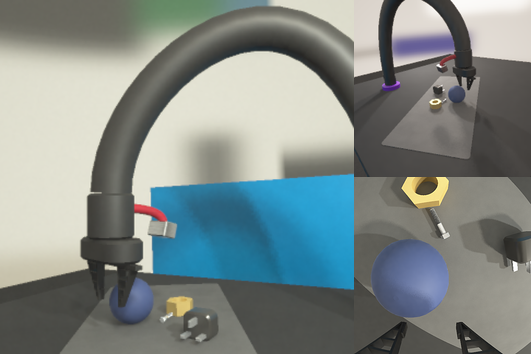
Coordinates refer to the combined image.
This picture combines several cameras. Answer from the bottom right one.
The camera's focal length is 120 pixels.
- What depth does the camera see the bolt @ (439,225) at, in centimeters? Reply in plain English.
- The distance from the camera to the bolt @ (439,225) is 11.0cm.
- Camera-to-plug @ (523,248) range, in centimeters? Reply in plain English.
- In this image, the depth of the plug @ (523,248) is roughly 8.8cm.
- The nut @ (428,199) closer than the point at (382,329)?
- yep
